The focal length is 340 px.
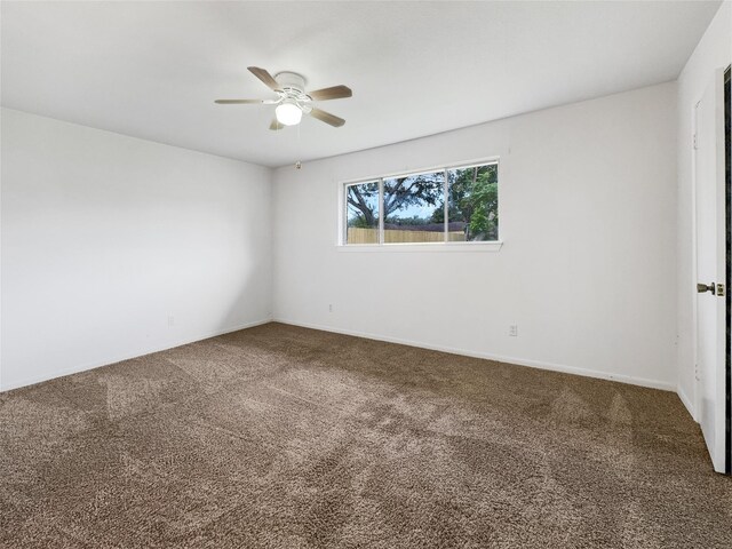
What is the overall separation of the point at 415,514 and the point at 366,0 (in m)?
2.51

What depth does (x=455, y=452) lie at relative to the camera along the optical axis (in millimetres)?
2002

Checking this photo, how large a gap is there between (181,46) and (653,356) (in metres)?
4.19

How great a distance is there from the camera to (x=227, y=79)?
257cm

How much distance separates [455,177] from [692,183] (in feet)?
6.72

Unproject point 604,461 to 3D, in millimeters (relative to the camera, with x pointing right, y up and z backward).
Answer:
(1325, -1039, -1900)

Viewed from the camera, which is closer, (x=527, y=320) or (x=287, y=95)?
(x=287, y=95)

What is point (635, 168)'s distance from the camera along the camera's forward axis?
9.36 feet

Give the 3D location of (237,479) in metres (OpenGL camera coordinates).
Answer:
(-0.66, -1.06, -1.77)

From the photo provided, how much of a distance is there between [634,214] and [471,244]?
1.40 m

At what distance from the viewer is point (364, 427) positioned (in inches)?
90.4

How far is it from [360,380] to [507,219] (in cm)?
217

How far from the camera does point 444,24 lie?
1.96 m

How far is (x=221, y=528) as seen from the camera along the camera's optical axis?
57.2 inches

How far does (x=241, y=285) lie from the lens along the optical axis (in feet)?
16.9

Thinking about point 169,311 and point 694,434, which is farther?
point 169,311

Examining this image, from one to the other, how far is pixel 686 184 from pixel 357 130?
287 cm

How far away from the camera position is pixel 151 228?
407 cm

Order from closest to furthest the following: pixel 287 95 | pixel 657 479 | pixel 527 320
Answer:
pixel 657 479 < pixel 287 95 < pixel 527 320

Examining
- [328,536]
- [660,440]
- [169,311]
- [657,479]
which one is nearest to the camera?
[328,536]

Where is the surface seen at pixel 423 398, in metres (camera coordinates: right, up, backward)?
(0.46, -0.99, -2.74)

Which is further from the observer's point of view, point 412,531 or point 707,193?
point 707,193

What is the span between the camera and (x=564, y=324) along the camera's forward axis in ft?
10.6
